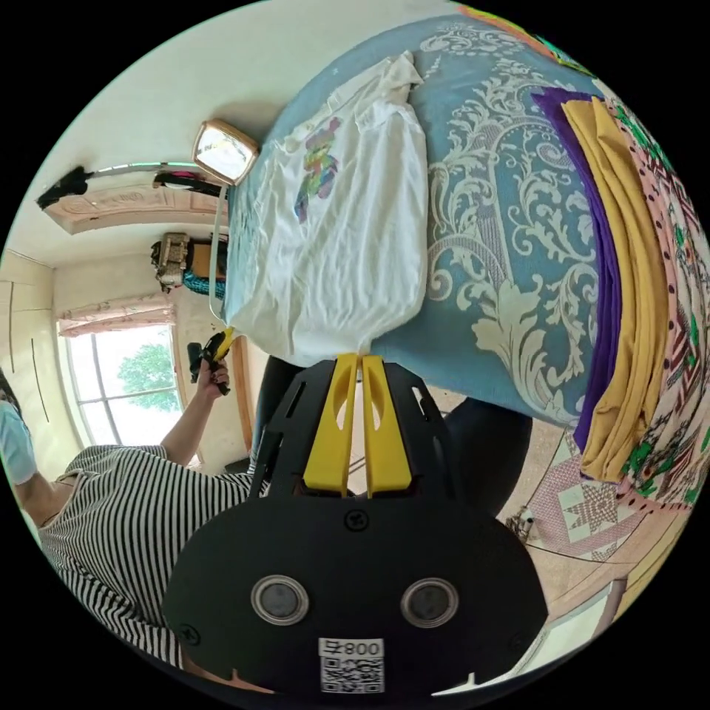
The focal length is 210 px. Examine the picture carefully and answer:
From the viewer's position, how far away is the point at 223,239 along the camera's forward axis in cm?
176.6

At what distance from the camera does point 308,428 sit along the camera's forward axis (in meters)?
0.07

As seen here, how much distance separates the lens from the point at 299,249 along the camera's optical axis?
38.0 centimetres

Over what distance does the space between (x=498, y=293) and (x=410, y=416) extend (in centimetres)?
15.0

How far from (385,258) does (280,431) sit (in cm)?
22.9

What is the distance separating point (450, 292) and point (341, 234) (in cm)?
20.0

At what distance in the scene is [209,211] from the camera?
1.34m

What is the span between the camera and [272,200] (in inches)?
18.92

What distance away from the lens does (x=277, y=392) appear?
17.27 inches

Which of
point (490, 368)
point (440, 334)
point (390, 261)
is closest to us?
point (490, 368)

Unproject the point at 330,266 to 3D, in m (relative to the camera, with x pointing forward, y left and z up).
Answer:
(0.311, 0.044, 0.153)

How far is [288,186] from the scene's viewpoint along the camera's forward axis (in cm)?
40.6

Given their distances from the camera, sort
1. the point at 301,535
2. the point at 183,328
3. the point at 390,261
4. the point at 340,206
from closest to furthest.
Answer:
the point at 301,535, the point at 390,261, the point at 340,206, the point at 183,328

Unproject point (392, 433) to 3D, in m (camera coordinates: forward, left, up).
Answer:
(0.074, -0.013, -0.026)

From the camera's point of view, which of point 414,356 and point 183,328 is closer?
point 414,356

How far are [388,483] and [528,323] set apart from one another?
168mm

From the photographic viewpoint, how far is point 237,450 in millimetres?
3327

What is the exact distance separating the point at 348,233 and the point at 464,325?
21.4cm

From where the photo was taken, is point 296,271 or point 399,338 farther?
point 296,271

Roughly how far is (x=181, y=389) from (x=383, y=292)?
3771 mm

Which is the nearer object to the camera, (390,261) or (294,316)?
(390,261)

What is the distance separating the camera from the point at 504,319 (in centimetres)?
15.2

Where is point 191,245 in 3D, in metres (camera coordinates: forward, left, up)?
(1.658, 1.851, 1.296)
